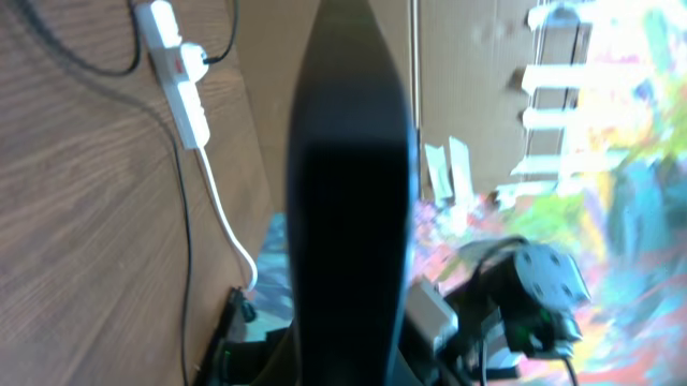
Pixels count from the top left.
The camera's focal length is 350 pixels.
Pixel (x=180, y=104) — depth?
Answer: 51.2 cm.
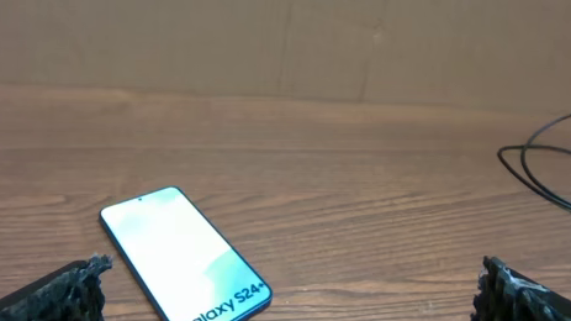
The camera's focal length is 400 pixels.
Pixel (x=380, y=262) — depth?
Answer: 35.7 cm.
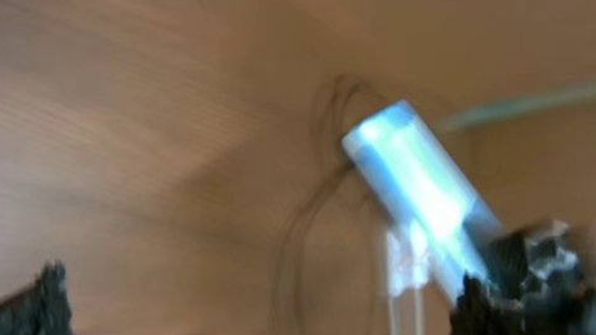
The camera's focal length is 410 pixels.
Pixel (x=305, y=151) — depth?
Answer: 57.1 cm.
